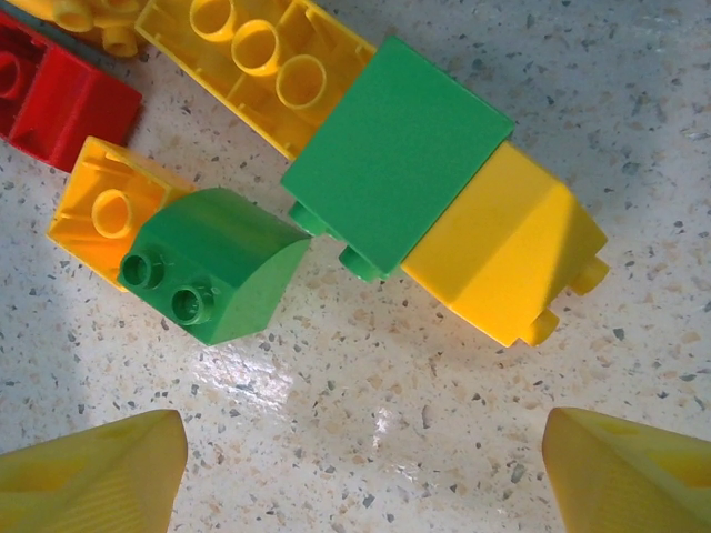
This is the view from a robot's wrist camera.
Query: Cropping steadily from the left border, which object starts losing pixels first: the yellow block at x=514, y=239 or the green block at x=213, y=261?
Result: the green block
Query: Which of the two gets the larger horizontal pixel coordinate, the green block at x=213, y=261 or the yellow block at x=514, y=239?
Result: the yellow block
